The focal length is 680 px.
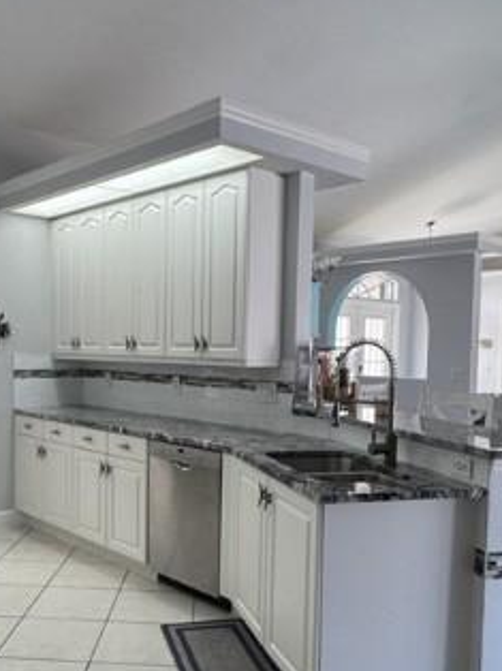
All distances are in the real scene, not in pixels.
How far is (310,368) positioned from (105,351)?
1549 millimetres

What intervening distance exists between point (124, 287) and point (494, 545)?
9.32 feet

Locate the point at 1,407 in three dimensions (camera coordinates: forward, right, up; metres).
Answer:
(4.81, -1.87, -0.54)

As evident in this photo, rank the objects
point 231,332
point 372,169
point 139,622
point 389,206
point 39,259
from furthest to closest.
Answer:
point 389,206
point 372,169
point 39,259
point 231,332
point 139,622

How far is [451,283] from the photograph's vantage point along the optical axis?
26.3 ft

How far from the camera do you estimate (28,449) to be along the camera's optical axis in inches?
184

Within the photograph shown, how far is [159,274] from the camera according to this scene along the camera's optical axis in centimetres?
417

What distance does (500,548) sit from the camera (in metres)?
2.35

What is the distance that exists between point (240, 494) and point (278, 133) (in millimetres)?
1788

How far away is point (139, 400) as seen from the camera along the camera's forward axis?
477 cm

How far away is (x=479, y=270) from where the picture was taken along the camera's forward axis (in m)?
7.95

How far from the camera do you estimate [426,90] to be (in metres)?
4.96

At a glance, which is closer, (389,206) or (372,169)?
(372,169)

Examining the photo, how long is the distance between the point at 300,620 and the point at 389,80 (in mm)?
3576

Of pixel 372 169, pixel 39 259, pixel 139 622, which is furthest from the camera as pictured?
pixel 372 169

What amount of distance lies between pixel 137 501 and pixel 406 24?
3.06 m

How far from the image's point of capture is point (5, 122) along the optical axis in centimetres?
433

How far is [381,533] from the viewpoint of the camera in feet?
7.62

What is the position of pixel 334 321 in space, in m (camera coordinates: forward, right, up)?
(9.23, 1.04, 0.14)

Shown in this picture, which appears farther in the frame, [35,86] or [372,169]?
[372,169]

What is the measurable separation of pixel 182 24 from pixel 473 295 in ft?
17.3

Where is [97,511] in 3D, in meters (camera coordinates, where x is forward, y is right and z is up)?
(4.02, -0.96, -1.10)

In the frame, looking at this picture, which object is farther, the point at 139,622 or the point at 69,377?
the point at 69,377
